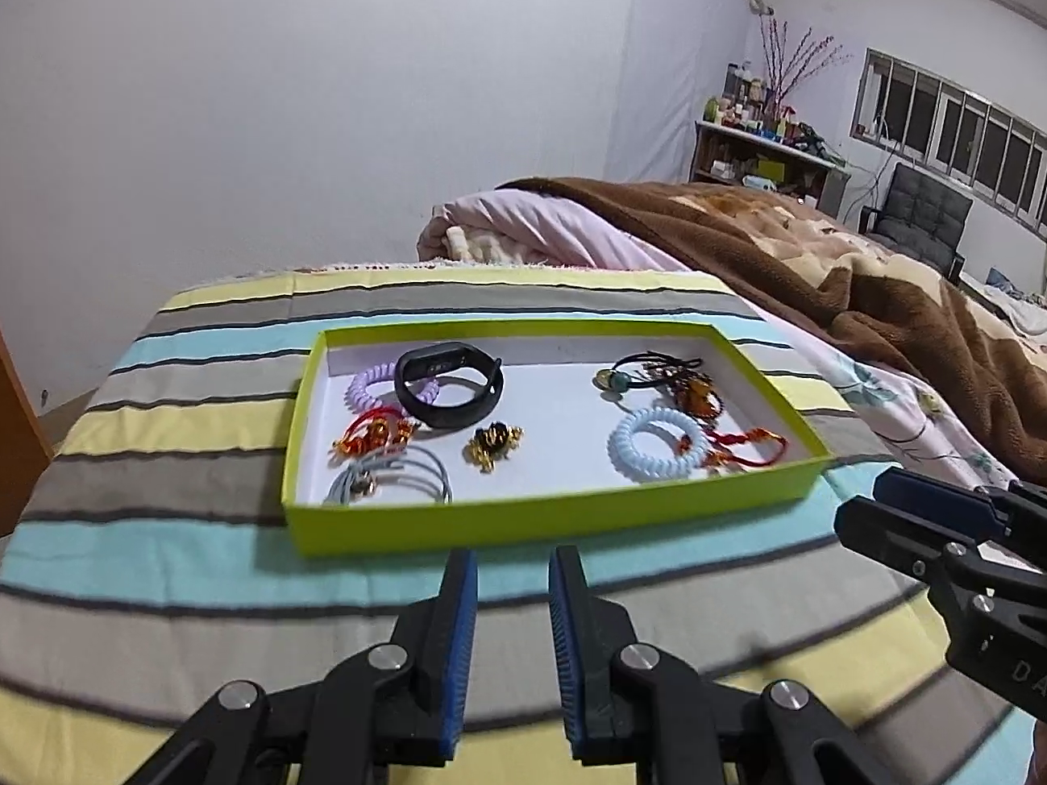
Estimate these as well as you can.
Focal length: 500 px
Which horizontal direction does the black-and-gold bell charm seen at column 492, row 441 take toward the striped cloth seen at column 152, row 579 in this image, right or left? Answer in JSON.
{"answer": "left"}
The striped cloth seen at column 152, row 579 is fixed in place; which horizontal direction should the black wristband be shifted to reach it? Answer in JSON.
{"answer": "left"}
hey, quick one: if someone slid the striped cloth seen at column 152, row 579 over to the black wristband, would it be getting closer to the camera or farther from it? Answer in JSON.
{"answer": "farther"}
which direction in depth does the striped cloth seen at column 152, row 579 travel to get to the black-and-gold bell charm: farther from the camera or closer to it? Answer in JSON.
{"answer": "farther"}
